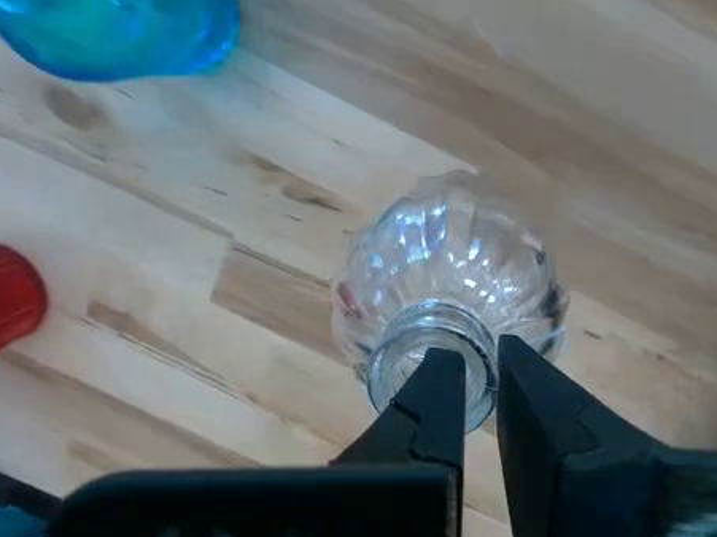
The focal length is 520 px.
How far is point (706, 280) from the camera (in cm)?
26.7
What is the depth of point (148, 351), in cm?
30.6
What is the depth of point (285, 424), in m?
0.31
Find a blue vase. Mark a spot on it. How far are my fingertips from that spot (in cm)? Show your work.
Where the fingertips would meet: pixel (480, 361), depth ~ 10.9 cm
Blue vase: pixel (94, 32), depth ~ 16.9 cm
Forward = object depth - fingertip depth = 16.9 - 10.9 = 6.0 cm
Right of the fingertips ~ -12.1 cm
Down from the fingertips ~ -9.8 cm
Distance = sqrt(forward**2 + right**2 + down**2) = sqrt(6.0**2 + (-12.1)**2 + (-9.8)**2) = 16.7 cm
